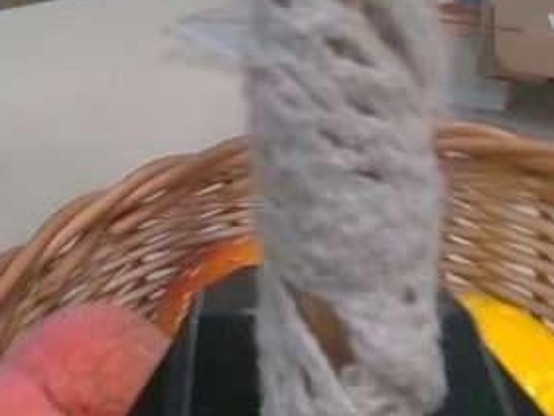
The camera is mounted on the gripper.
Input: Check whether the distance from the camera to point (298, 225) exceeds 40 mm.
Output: Yes.
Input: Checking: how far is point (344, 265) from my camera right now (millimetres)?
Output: 64 mm.
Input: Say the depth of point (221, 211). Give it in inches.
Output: 10 in.
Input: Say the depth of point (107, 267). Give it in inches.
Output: 9 in.
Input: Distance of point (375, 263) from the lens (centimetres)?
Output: 6 cm.
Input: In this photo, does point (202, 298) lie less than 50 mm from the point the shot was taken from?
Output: No.
